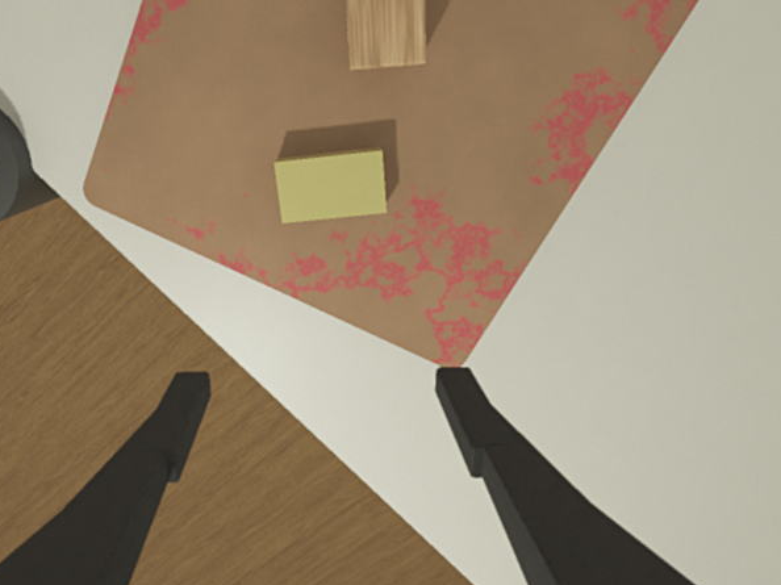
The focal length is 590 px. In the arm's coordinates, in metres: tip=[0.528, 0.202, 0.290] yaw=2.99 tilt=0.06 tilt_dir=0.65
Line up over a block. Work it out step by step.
Block: pixel (330, 184)
Where the gripper would land: (336, 193)
Error right in the picture: about -0.004 m
Error up in the picture: about 0.005 m
Picture right, in the arm's axes = (cos(yaw), sin(yaw)) = (cos(2.99), sin(2.99)) = (-0.989, 0.151)
Picture up, in the arm's axes = (-sin(yaw), cos(yaw)) = (-0.151, -0.989)
Move = error right * picture right + error up * picture up = -0.004 * (-0.989, 0.151) + 0.005 * (-0.151, -0.989) = (0.003, -0.006) m
Target = tip + move = (0.528, 0.202) + (0.003, -0.006) = (0.531, 0.196) m
Distance to move = sqrt(0.003^2 + (-0.006)^2) = 0.007 m
Already lined up (within 0.02 m)? 0.007 < 0.02, so yes
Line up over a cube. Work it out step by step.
Cube: pixel (385, 33)
Where the gripper would land: (336, 193)
Error right in the picture: about 0.028 m
Error up in the picture: about 0.092 m
Picture right, in the arm's axes = (cos(yaw), sin(yaw)) = (cos(2.99), sin(2.99)) = (-0.989, 0.151)
Picture up, in the arm's axes = (-sin(yaw), cos(yaw)) = (-0.151, -0.989)
Move = error right * picture right + error up * picture up = 0.028 * (-0.989, 0.151) + 0.092 * (-0.151, -0.989) = (-0.042, -0.087) m
Target = tip + move = (0.528, 0.202) + (-0.042, -0.087) = (0.486, 0.115) m
Distance to move = sqrt((-0.042)^2 + (-0.087)^2) = 0.097 m
Already lined up (within 0.02 m)? 0.097 >= 0.02, so no
